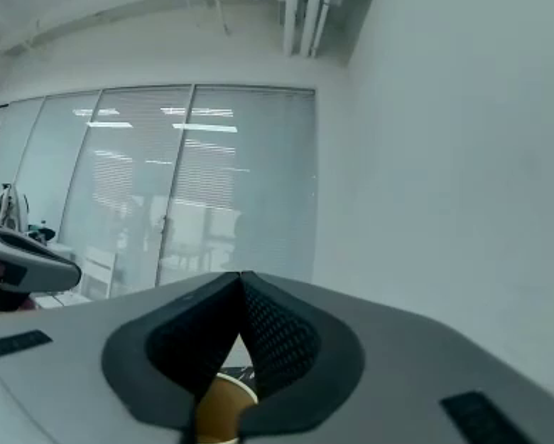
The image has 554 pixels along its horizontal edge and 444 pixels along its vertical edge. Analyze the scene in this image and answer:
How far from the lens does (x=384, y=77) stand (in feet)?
3.275

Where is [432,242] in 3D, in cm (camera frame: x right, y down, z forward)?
(55.8, 9.7, 72.1)

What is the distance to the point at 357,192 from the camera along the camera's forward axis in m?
1.410

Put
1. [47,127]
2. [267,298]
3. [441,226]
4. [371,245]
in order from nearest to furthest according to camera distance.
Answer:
[267,298] → [441,226] → [371,245] → [47,127]

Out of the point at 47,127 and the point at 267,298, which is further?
the point at 47,127

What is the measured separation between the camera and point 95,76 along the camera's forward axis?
4.752 feet

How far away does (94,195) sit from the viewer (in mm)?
1450

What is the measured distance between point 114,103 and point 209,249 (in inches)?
66.79

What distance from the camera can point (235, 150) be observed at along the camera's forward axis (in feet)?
5.036

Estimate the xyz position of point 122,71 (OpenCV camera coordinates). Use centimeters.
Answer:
(-156.9, -146.3, 146.9)

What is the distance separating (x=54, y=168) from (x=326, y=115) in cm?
263.8

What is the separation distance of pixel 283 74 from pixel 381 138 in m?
1.054

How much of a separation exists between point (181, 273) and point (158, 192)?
636 millimetres

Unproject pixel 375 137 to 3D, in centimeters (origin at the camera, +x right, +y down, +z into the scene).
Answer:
(60.4, -47.3, 117.1)

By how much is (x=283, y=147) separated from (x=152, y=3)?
2301 mm

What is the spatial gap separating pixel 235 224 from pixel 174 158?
0.714 meters

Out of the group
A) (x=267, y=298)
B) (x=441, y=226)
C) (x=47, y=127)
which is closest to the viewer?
(x=267, y=298)

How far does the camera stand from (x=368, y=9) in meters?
1.007

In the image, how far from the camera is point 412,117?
803mm

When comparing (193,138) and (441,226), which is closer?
(441,226)

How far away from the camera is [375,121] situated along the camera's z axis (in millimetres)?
1157

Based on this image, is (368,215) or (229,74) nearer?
(368,215)

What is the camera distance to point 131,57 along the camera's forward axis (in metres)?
1.475
